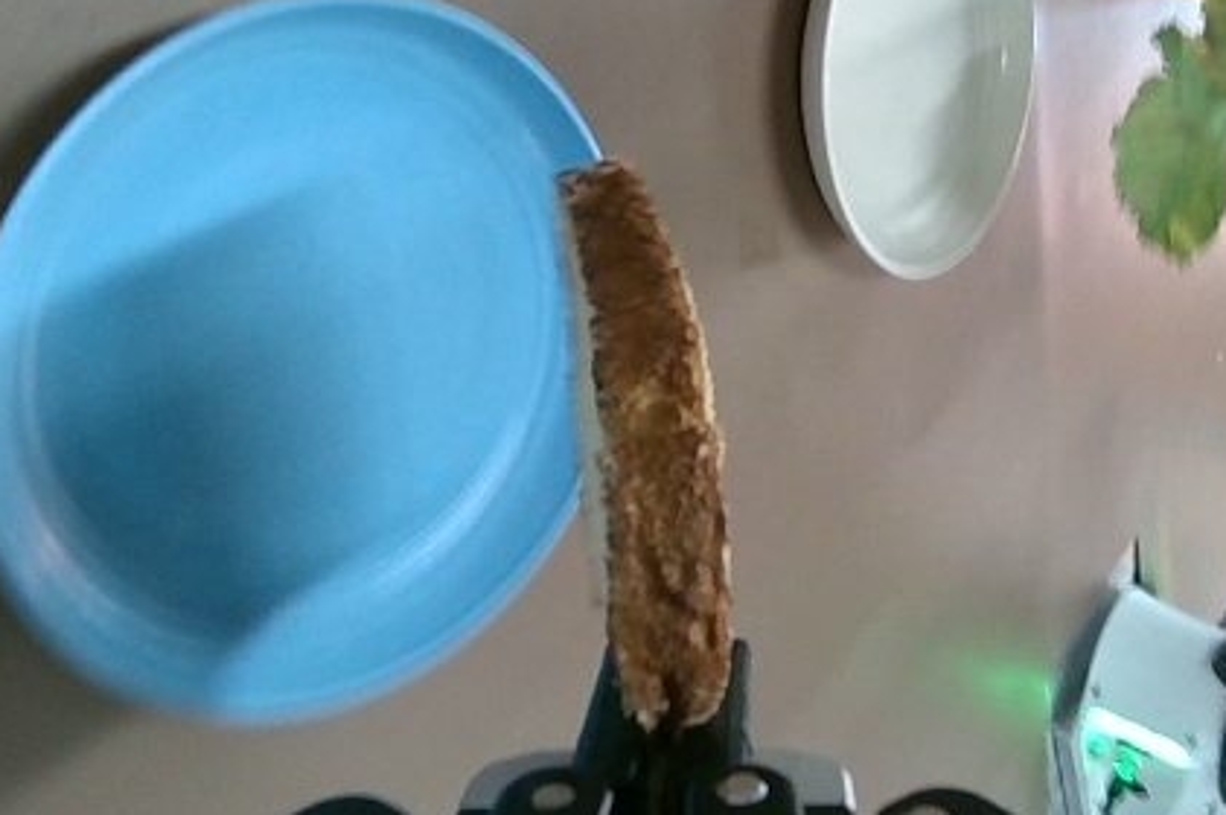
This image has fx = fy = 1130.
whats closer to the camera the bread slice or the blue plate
Looking at the bread slice and the blue plate, what sits nearer the lens is the bread slice.
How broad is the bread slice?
Side to side, the width of the bread slice is about 1.8 centimeters.
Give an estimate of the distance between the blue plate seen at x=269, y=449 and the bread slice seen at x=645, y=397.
distance from the blue plate seen at x=269, y=449 to the bread slice seen at x=645, y=397 is roughly 22.0 centimeters
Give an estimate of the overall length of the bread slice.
The length of the bread slice is about 7.4 centimeters.
